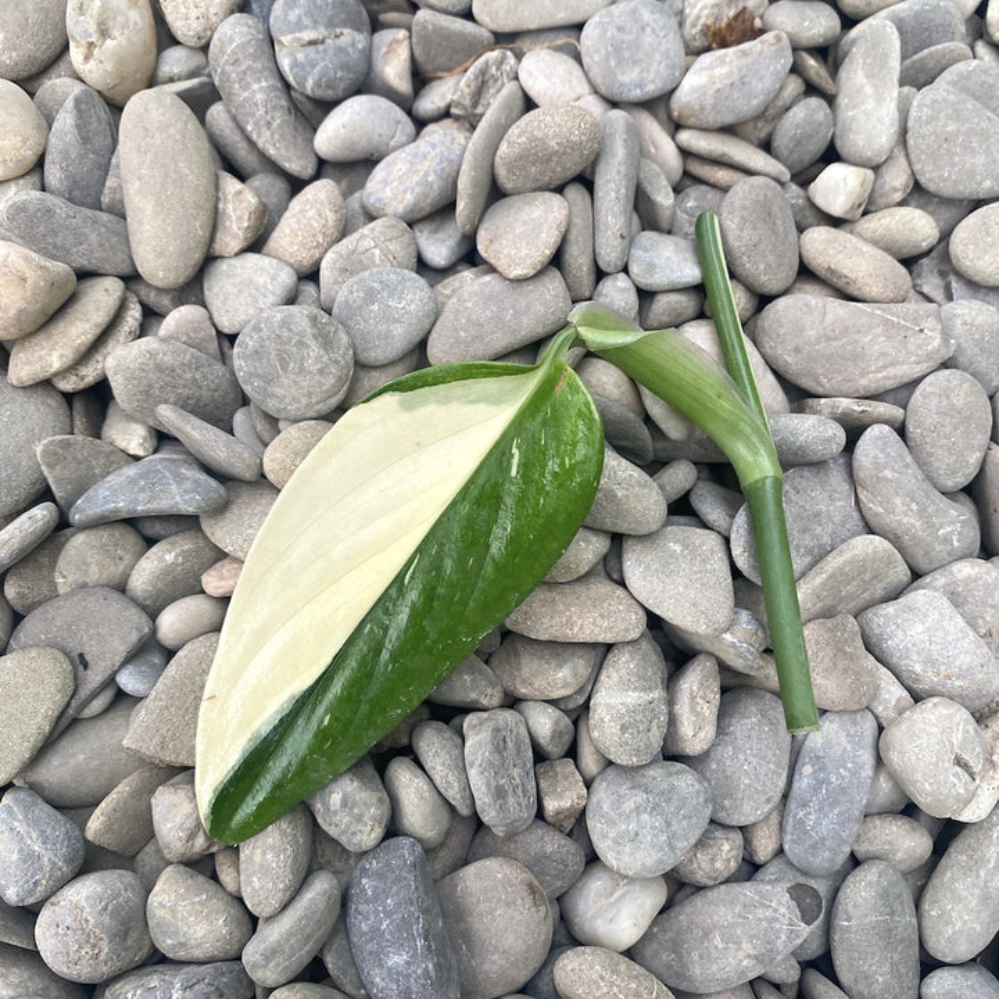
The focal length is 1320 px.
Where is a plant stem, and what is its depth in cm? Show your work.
Pixel: (762, 496)
Opposite edges: (708, 212), (808, 729)
Size in the image = sqrt((808 - 708)^2 + (729 - 212)^2) = 527 px
True size ≈ 10.8 cm
Distance from the camera = focal length * true size / size in the image = 1320 * 10.8 / 527 = 27.1 cm
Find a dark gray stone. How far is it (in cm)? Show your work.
Pixel: (729, 933)
Opposite edges: (640, 963), (820, 902)
Size in the image = sqrt((820 - 640)^2 + (963 - 902)^2) = 190 px
True size ≈ 3.9 cm
Distance from the camera = focal length * true size / size in the image = 1320 * 3.9 / 190 = 27.1 cm
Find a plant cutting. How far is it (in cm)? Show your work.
Pixel: (446, 548)
Opposite edges: (200, 723), (741, 344)
Size in the image = sqrt((741 - 200)^2 + (723 - 344)^2) = 661 px
True size ≈ 13.0 cm
Distance from the camera = focal length * true size / size in the image = 1320 * 13.0 / 661 = 26.0 cm
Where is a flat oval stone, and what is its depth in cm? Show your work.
Pixel: (167, 188)
Opposite edges: (157, 89), (175, 287)
Size in the image = sqrt((175 - 157)^2 + (287 - 89)^2) = 199 px
True size ≈ 4.6 cm
Distance from the camera = focal length * true size / size in the image = 1320 * 4.6 / 199 = 30.5 cm
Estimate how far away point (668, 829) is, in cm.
26.9
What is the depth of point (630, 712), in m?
0.27
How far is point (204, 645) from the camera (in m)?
0.28
